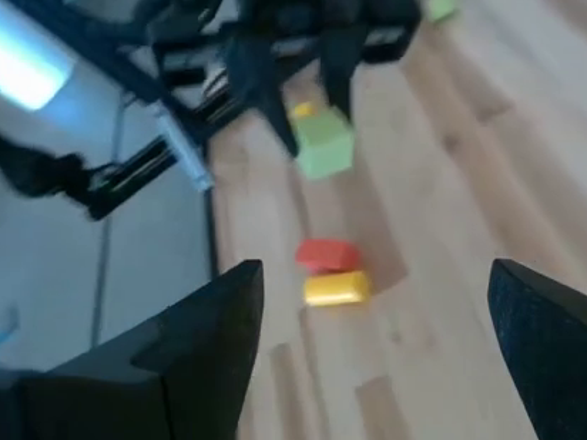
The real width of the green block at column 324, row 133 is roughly 0.035 m.
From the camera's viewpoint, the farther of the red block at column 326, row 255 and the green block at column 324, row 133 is the red block.
